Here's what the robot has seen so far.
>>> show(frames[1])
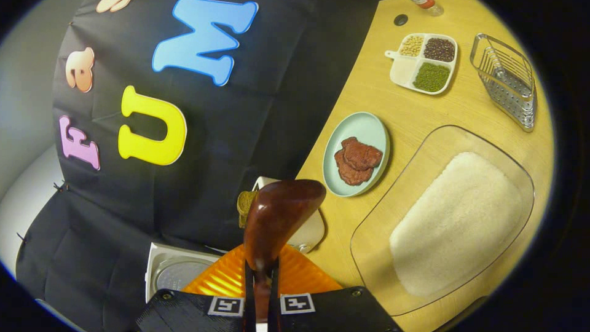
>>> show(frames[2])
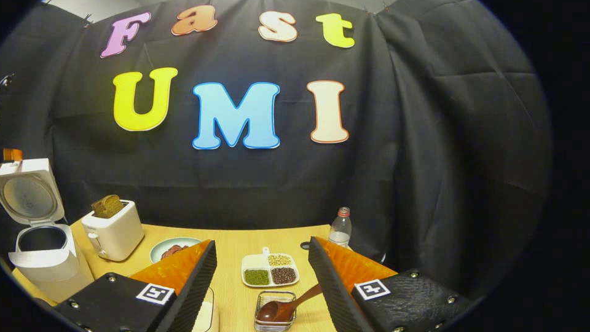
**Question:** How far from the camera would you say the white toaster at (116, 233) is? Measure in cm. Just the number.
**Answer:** 35.4

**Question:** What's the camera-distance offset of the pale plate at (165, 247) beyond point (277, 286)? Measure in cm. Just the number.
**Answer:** 6.6

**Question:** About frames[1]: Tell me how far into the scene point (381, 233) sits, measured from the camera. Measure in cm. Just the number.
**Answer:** 32.0

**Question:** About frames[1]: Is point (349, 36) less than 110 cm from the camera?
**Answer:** yes

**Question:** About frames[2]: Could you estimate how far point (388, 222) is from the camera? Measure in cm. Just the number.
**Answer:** 78.4

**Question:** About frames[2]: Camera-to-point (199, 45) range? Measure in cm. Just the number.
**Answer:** 63.8

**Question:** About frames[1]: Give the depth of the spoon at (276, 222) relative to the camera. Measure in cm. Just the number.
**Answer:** 8.3

